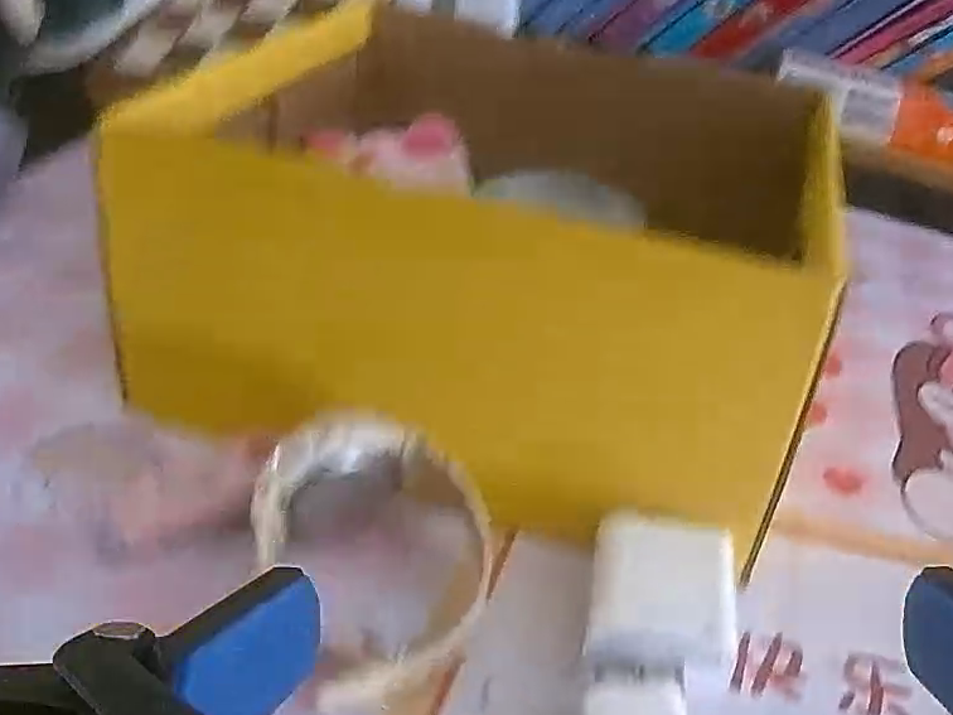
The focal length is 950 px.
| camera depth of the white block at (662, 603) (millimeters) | 265 |
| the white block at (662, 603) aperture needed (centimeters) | 4.3 |
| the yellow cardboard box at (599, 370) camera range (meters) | 0.274 |
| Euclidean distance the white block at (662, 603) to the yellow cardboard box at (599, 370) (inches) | 2.8 |
